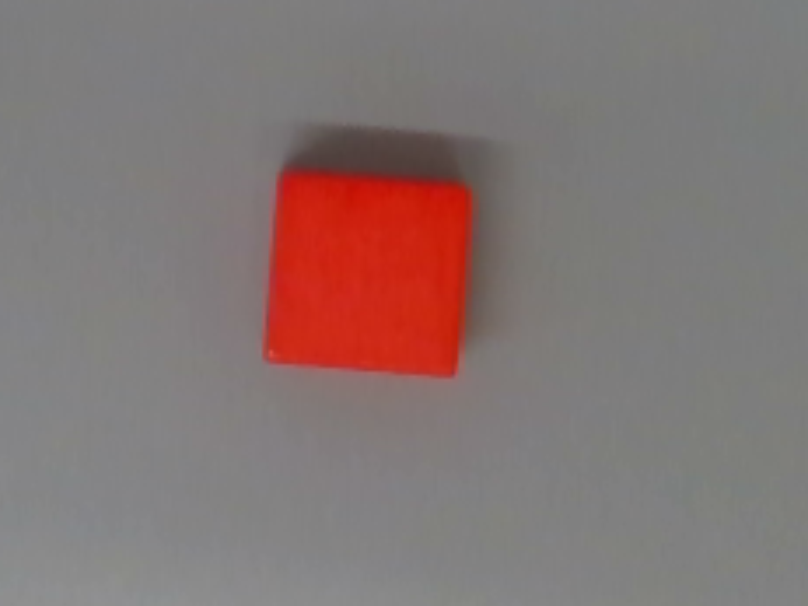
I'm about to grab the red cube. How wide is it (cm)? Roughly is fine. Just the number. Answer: 4
